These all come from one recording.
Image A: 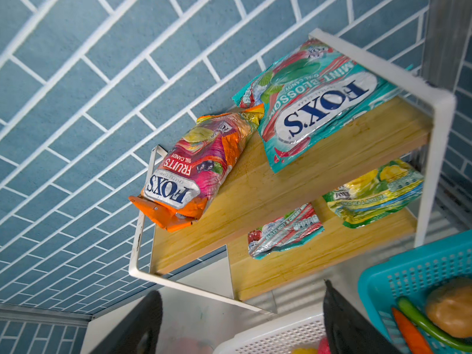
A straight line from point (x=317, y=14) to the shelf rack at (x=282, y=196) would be 9.2 inches long.
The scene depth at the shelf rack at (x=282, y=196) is 7.5 inches.
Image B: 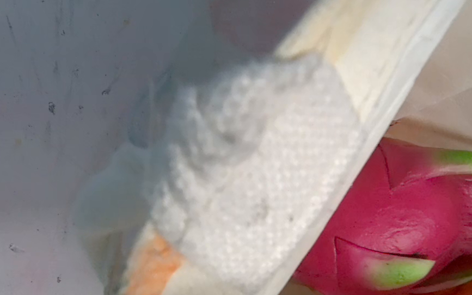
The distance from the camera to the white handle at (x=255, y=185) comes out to 2.4 inches.
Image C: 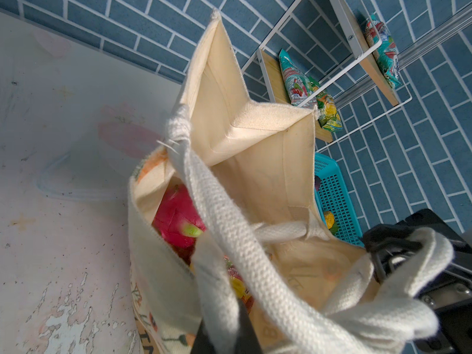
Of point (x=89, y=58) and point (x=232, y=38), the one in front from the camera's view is point (x=89, y=58).
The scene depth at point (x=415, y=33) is 25.0 inches.
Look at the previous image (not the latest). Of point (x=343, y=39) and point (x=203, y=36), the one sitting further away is point (x=203, y=36).
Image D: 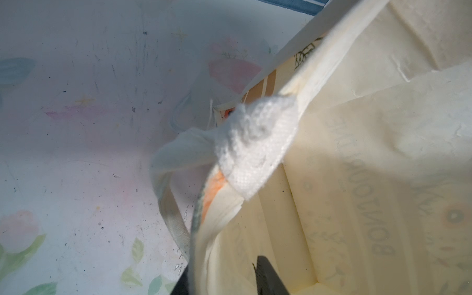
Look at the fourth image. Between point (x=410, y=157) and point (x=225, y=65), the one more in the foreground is point (x=410, y=157).
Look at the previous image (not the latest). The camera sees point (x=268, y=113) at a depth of 6.7 inches.
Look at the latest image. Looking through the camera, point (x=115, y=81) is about 11.0 inches away.
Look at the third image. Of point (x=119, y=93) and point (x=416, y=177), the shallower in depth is point (x=119, y=93).
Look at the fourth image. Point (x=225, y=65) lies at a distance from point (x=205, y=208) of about 13.3 inches.
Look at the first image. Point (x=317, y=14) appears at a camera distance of 10.3 inches.
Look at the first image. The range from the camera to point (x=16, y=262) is 19.5 inches.
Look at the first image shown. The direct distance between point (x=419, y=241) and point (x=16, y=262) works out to 33.4 inches.
